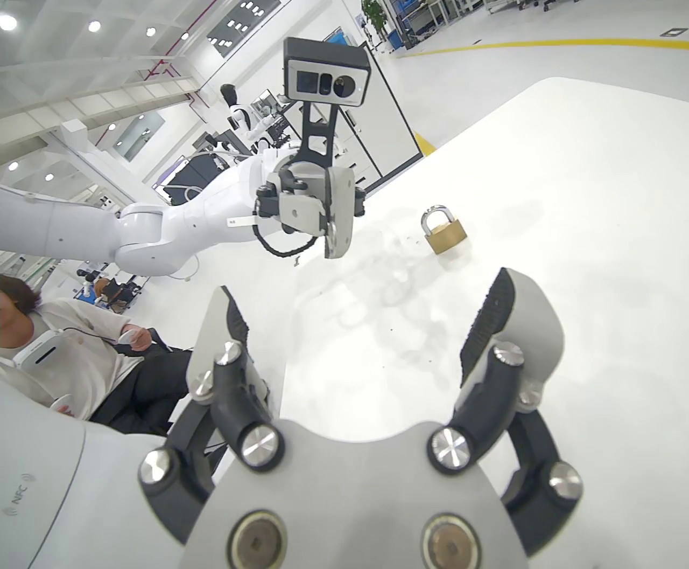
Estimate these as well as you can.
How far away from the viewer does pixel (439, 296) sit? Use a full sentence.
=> Pixel (439, 296) sits 29.8 centimeters from the camera.
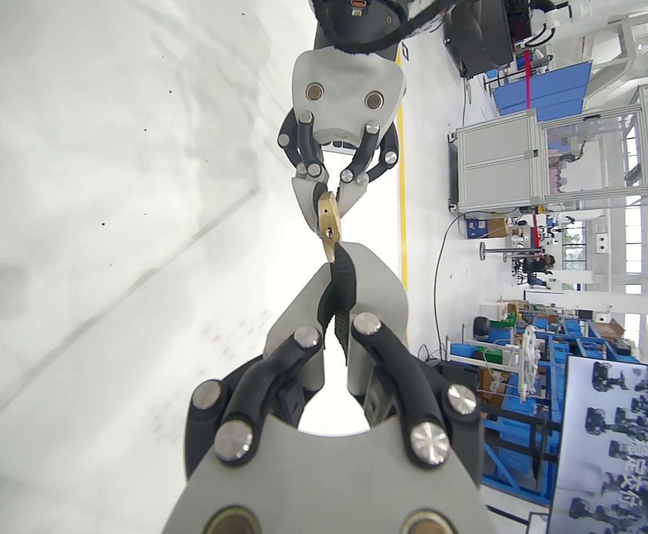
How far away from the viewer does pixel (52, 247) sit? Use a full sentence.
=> Pixel (52, 247) sits 17.0 centimeters from the camera.
